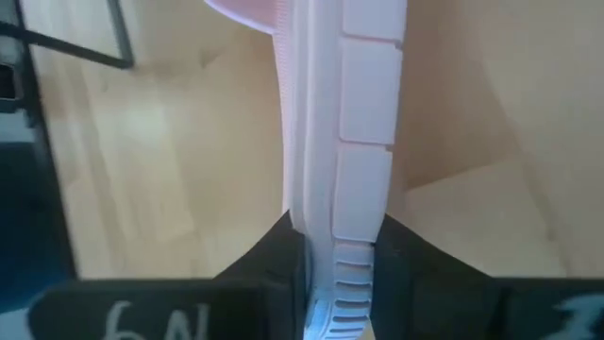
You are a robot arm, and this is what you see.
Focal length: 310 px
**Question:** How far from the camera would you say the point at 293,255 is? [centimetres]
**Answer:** 6.7 centimetres

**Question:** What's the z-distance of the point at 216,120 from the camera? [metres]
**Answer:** 0.204 metres

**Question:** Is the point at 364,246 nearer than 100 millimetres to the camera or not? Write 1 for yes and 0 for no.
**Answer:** 1

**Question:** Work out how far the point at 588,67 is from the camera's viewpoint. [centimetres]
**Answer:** 10.7 centimetres

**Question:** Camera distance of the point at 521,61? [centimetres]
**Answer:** 11.7 centimetres

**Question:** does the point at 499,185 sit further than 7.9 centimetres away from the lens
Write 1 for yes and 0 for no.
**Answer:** 1

